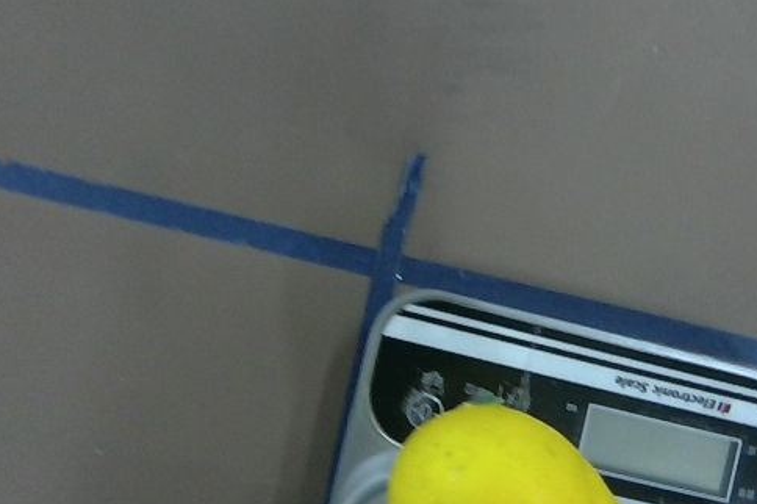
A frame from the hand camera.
grip width for the display panel: 2.0 centimeters
distance from camera to the display panel: 23.3 centimeters
the display panel len: 5.1 centimeters
